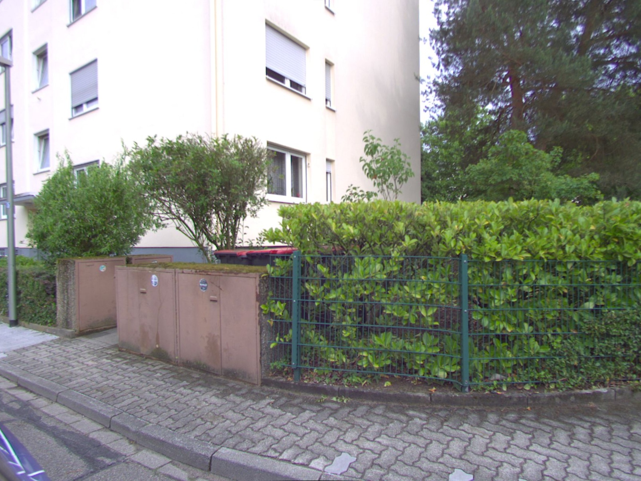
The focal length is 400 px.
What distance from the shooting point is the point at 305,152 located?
420 inches

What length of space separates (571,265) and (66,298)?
6.49 m

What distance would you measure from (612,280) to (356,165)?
9.74m

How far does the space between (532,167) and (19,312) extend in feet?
32.7

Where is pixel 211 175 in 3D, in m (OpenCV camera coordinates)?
(-1.38, -0.80, 5.07)

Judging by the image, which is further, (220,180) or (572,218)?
(220,180)

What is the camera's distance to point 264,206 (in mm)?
5266

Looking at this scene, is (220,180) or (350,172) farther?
(350,172)

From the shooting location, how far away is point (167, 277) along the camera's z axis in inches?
176

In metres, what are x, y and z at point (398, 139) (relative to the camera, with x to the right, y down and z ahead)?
(1.04, -1.30, 5.28)

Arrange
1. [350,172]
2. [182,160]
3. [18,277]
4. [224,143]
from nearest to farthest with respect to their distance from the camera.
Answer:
1. [224,143]
2. [182,160]
3. [18,277]
4. [350,172]

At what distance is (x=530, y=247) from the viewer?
3.34 m

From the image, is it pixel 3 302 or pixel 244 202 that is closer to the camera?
pixel 244 202

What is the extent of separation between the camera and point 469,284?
323cm

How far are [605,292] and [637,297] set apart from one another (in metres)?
0.23

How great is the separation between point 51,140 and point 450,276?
1428 cm

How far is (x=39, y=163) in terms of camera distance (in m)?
14.0

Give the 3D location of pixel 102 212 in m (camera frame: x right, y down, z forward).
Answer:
(-3.75, -0.46, 6.88)

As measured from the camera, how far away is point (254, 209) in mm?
5253

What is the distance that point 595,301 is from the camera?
3.71 m

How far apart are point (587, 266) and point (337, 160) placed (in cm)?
891

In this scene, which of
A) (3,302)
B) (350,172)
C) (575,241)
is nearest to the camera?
(575,241)

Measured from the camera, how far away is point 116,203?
22.9 ft
